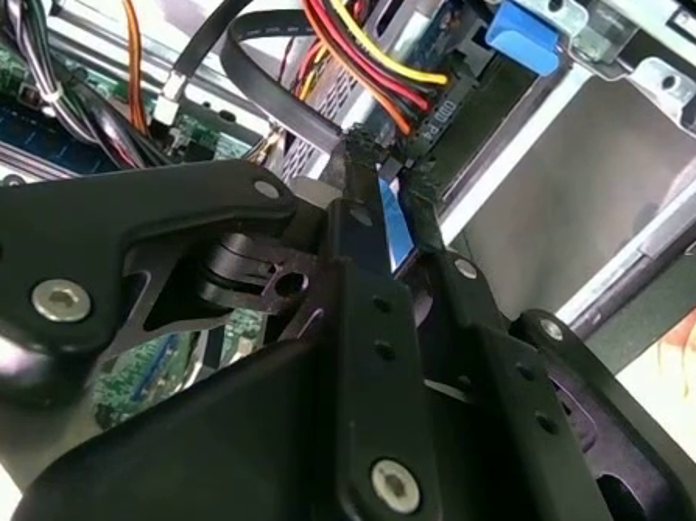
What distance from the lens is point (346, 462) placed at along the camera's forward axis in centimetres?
6.5

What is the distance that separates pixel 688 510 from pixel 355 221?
0.068 metres

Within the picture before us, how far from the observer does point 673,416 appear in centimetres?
43.0

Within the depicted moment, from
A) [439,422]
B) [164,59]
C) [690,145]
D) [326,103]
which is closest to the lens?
[439,422]

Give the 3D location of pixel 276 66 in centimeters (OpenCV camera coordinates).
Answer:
(-3.4, -9.2, 28.6)

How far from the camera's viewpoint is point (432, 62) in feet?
0.483

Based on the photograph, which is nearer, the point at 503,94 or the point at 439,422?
the point at 439,422

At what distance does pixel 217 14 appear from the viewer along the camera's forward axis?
22.7 centimetres

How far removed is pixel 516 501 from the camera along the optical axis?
7.6cm

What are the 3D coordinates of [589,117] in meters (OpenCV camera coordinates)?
(0.091, -0.054, 0.234)

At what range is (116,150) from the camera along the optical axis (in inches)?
9.70

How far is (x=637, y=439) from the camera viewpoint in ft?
0.331

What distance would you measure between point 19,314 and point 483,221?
0.782ft

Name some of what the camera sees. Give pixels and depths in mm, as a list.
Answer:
- dark connector [433, 114]: 143 mm

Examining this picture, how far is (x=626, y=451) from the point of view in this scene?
4.00 inches

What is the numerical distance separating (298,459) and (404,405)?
1.4cm

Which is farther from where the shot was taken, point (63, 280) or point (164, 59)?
point (164, 59)

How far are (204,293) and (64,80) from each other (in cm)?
15.9
